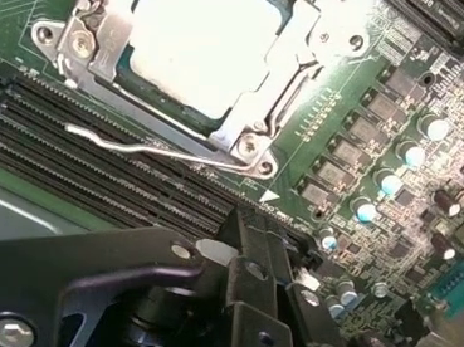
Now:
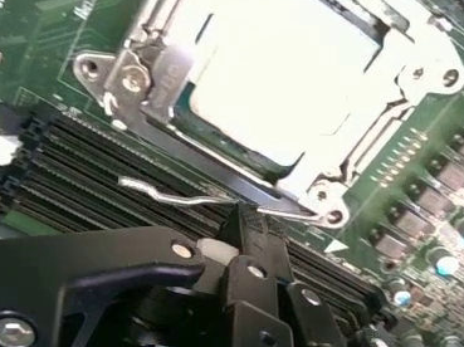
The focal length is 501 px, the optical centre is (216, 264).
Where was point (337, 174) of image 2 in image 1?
[263, 128]
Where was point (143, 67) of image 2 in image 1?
[89, 32]
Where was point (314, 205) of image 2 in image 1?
[245, 156]
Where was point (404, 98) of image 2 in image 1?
[315, 60]
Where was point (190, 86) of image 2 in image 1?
[130, 48]
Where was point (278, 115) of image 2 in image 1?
[206, 74]
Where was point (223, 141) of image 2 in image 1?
[162, 99]
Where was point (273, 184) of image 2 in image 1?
[207, 136]
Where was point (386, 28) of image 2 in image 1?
out of view
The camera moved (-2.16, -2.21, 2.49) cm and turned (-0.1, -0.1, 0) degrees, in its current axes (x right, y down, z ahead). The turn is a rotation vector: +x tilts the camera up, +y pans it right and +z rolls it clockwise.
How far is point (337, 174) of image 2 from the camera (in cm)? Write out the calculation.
In image 1: (263, 128)
Lens distortion: small
Corrected for the turn = (263, 128) rotated by (0.1, 0.1, 0) degrees = (264, 127)
Shift in x = 264 - 337 = -73 px
Pixels from centre = 264 - 216 = 48 px
Depth = (focal length * move right - pixels from centre * move ahead) / shift = (501 * (-2.16) - 48 * 2.49) / (-73) = (-1082.16 - 119.52) / (-73) = -1201.68 / (-73) = 16.5 cm
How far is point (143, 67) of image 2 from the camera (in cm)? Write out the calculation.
In image 1: (89, 32)
Lens distortion: small
Corrected for the turn = (89, 32) rotated by (0.1, 0.1, 0) degrees = (90, 31)
Shift in x = 90 - 143 = -53 px
Pixels from centre = 90 - 216 = -126 px
Depth = (focal length * move right - pixels from centre * move ahead) / shift = (501 * (-2.16) - (-126) * 2.49) / (-53) = (-1082.16 - (-313.74)) / (-53) = -768.42 / (-53) = 14.5 cm
